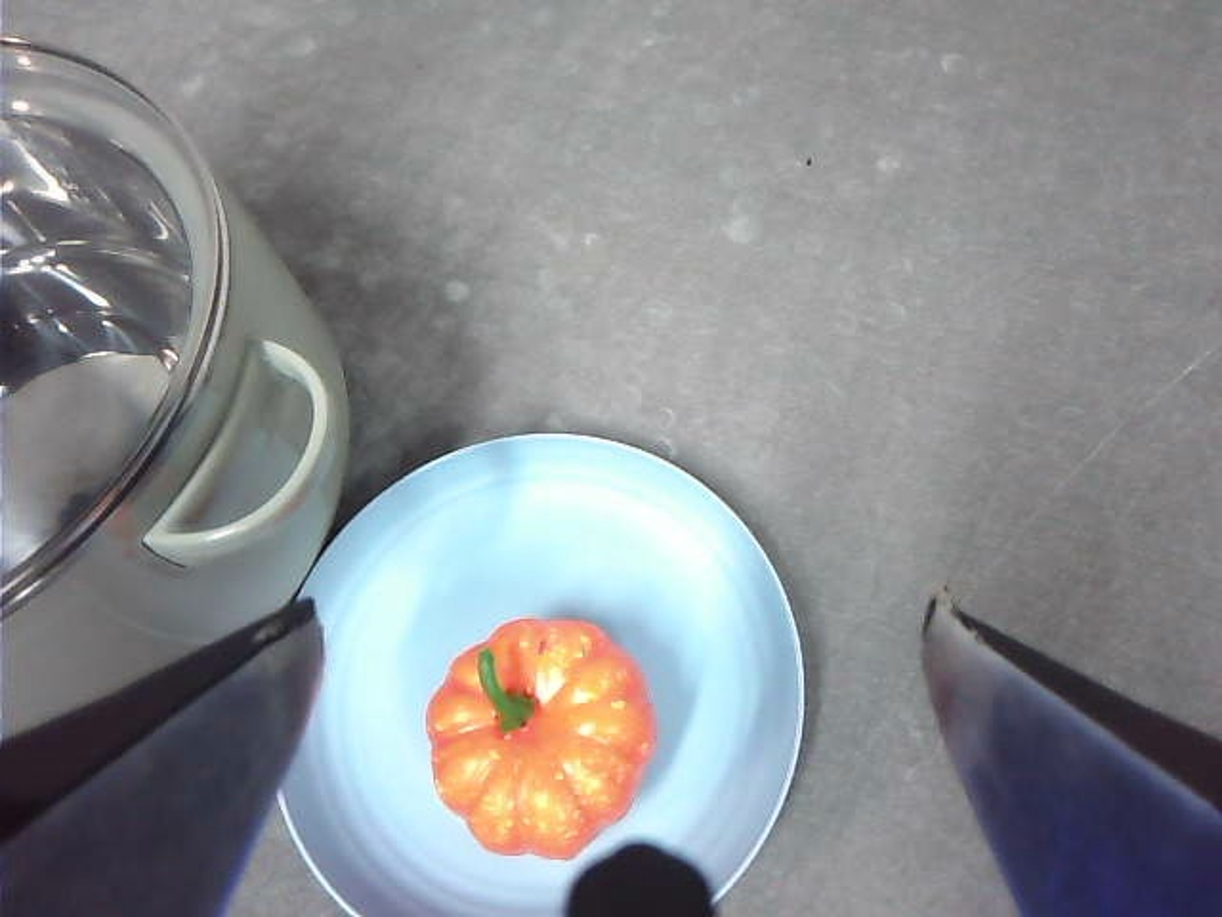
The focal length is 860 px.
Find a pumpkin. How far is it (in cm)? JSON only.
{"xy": [541, 736], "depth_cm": 28.5}
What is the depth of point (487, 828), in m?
0.278
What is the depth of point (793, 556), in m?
0.367
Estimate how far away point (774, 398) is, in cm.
39.6
